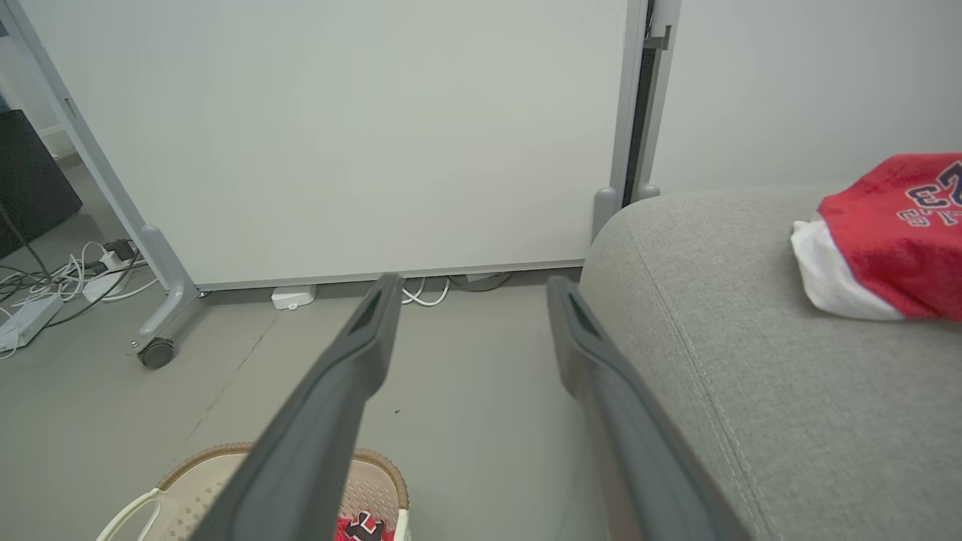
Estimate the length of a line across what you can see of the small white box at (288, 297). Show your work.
Real size ≈ 9.8 cm
Endpoints: (271, 299), (314, 296)
Apparent size = √((314 − 271)² + (299 − 296)²) = 43 px
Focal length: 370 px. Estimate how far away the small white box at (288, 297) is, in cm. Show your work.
Depth = focal length × real size ÷ apparent size = 370 × 9.8 ÷ 43 = 84.3 cm
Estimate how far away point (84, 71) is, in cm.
58.7
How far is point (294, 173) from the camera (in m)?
0.690
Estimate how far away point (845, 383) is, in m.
0.190
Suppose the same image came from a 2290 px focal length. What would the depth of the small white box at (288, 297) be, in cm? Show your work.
Depth = focal length × real size ÷ apparent size = 2290 × 9.8 ÷ 43 = 521.9 cm
